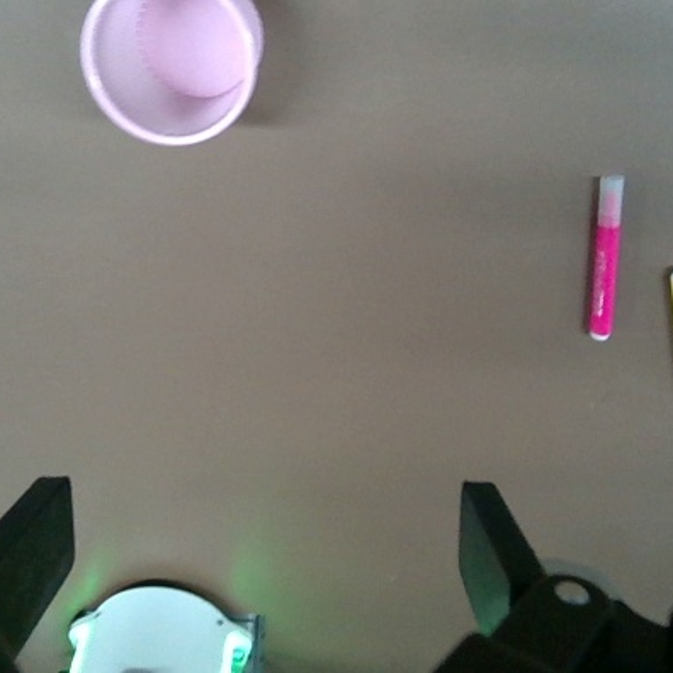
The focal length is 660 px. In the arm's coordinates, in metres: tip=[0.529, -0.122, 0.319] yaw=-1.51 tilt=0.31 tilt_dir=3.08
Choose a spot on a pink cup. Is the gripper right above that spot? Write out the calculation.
Pink cup: pixel (172, 36)
Where the gripper would land: (309, 179)
Offset right in the picture ≈ -0.086 m
Offset up in the picture ≈ 0.098 m
Picture right, in the arm's axes = (cos(yaw), sin(yaw)) = (cos(-1.51), sin(-1.51)) = (0.061, -0.998)
Picture up, in the arm's axes = (-sin(yaw), cos(yaw)) = (0.998, 0.061)
Move = offset right × picture right + offset up × picture up = -0.086 × (0.061, -0.998) + 0.098 × (0.998, 0.061) = (0.093, 0.092) m
Target = tip + move = (0.529, -0.122) + (0.093, 0.092) = (0.622, -0.030) m
Length of the move = √(0.093² + 0.092²) = 0.131 m
Lined up (within 0.02 m)? 0.131 ≥ 0.02, so no
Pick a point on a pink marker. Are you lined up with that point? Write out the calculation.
Pink marker: pixel (610, 197)
Where the gripper would land: (309, 179)
Offset right in the picture ≈ 0.213 m
Offset up in the picture ≈ -0.013 m
Picture right, in the arm's axes = (cos(yaw), sin(yaw)) = (cos(-1.51), sin(-1.51)) = (0.061, -0.998)
Picture up, in the arm's axes = (-sin(yaw), cos(yaw)) = (0.998, 0.061)
Move = offset right × picture right + offset up × picture up = 0.213 × (0.061, -0.998) + (-0.013) × (0.998, 0.061) = (0.000, -0.213) m
Target = tip + move = (0.529, -0.122) + (0.000, -0.213) = (0.529, -0.335) m
Length of the move = √(0.000² + (-0.213)²) = 0.213 m
Lined up (within 0.02 m)? 0.213 ≥ 0.02, so no
